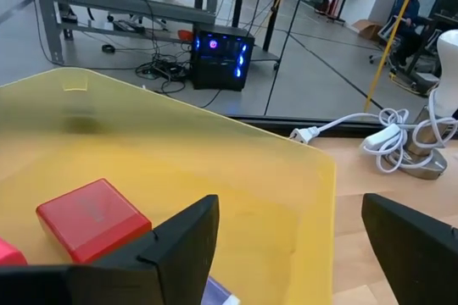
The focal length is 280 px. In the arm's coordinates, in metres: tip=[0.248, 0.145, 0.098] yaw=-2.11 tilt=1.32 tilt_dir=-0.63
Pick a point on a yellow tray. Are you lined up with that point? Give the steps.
Yellow tray: at (84, 128)
Spot straight below the gripper: below the picture
Error right in the picture ≈ -0.162 m
Error up in the picture ≈ 0.155 m
Picture right, in the arm's axes = (cos(yaw), sin(yaw)) = (cos(-2.11), sin(-2.11)) = (-0.513, -0.858)
Picture up, in the arm's axes = (-sin(yaw), cos(yaw)) = (0.858, -0.513)
Move = error right × picture right + error up × picture up = -0.162 × (-0.513, -0.858) + 0.155 × (0.858, -0.513) = (0.216, 0.059) m
New position = tip + move = (0.248, 0.145) + (0.216, 0.059) = (0.464, 0.204) m
Length of the move = √(0.216² + 0.059²) = 0.224 m
Lined up (within 0.02 m)? 0.224 ≥ 0.02, so no
